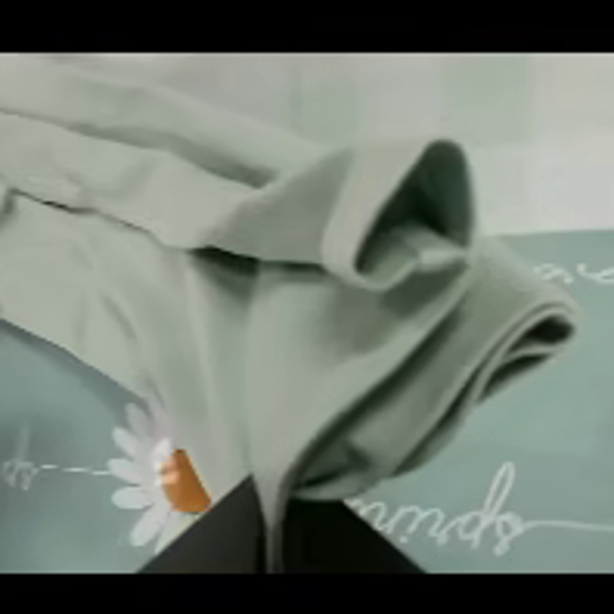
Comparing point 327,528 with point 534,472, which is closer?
point 327,528

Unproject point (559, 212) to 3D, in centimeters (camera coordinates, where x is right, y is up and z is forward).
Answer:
(11.0, 4.1, 32.1)

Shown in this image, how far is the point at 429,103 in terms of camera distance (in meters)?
0.340

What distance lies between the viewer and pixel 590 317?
0.319 metres

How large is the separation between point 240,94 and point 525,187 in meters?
0.155

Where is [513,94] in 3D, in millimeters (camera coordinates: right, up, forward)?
(90, 93, 324)

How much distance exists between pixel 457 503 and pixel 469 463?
0.022 meters

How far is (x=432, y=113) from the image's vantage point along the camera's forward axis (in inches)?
13.38

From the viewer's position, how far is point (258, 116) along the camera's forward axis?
378 millimetres

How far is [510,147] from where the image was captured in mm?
327

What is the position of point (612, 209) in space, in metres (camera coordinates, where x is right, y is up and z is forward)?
(0.129, 0.041, 0.312)

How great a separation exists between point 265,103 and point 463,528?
0.778 feet

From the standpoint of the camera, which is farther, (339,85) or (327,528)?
(339,85)

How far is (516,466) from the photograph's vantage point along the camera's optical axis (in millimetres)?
334

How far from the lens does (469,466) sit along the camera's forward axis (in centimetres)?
34.4

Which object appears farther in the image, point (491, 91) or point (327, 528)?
point (491, 91)

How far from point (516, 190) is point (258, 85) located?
0.468 ft

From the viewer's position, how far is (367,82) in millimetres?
351

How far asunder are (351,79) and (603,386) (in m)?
0.185

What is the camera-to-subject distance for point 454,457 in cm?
34.7

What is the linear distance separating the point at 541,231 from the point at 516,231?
1.1cm
